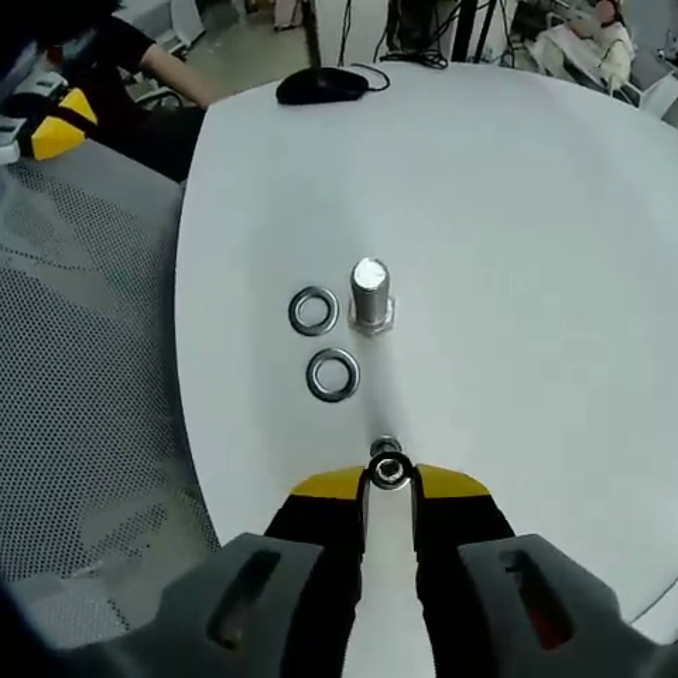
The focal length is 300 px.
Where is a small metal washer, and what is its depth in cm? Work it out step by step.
Position in the image: (312, 293)
Endpoints: (288, 310), (338, 310)
Size in the image = 338 - 288 = 50 px
Real size ≈ 3.6 cm
Depth = focal length · real size / size in the image = 300 · 3.6 / 50 = 21.6 cm
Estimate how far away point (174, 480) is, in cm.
18.3
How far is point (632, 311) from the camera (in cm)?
21.1
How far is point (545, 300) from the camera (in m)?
0.21
